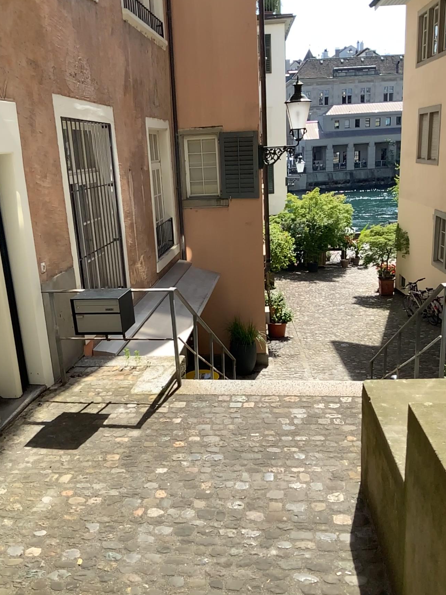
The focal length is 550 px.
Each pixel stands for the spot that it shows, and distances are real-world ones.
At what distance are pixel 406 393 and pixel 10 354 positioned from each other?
3.32 m

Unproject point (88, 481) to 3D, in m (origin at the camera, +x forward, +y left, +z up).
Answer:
(3.46, 0.86, -1.17)

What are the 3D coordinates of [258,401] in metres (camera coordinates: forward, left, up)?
(4.45, -0.29, -0.84)

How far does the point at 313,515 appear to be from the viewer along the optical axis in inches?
120

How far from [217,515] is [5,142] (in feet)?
9.87

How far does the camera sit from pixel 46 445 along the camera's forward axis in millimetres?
3921

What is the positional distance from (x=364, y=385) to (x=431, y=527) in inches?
48.7

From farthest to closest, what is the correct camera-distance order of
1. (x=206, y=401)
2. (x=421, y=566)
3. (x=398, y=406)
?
(x=206, y=401)
(x=398, y=406)
(x=421, y=566)

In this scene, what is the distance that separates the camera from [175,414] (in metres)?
4.28

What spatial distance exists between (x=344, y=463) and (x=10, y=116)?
3391 mm

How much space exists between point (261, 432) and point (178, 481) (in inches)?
31.1

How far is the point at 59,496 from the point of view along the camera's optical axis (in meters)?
3.31

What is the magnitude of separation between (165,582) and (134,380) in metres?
2.43

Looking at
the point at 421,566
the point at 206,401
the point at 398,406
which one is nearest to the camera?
the point at 421,566

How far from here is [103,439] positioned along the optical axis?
395 cm

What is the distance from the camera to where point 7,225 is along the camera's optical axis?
4.38 m

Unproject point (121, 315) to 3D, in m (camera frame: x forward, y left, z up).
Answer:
(4.51, 0.83, -0.15)

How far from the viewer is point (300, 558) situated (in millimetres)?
2716

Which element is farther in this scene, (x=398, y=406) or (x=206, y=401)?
(x=206, y=401)

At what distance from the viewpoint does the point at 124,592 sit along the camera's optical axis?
2.56 m

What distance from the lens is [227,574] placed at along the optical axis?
8.66ft
